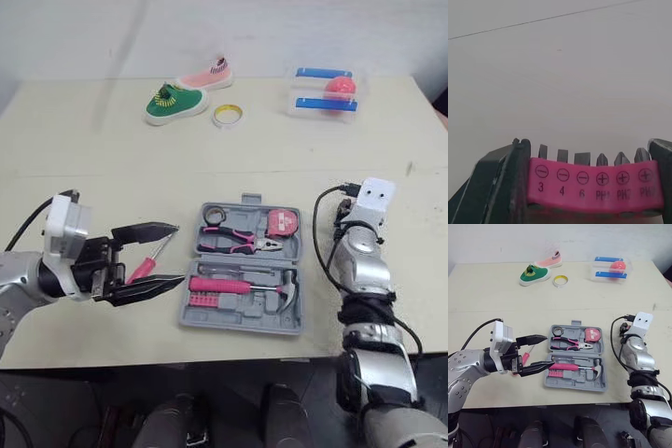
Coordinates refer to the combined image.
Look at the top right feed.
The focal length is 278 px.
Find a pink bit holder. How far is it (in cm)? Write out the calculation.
Location: (594, 184)
Opposite edges: (595, 213), (596, 166)
Span in pixels = sqrt((596 - 595)^2 + (213 - 166)^2) = 47 px
Physical span ≈ 1.6 cm
Depth = focal length * physical span / span in pixels = 278 * 1.6 / 47 = 9.5 cm
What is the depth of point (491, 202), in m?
0.061
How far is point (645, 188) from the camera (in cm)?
8.7
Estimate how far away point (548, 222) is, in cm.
9.4
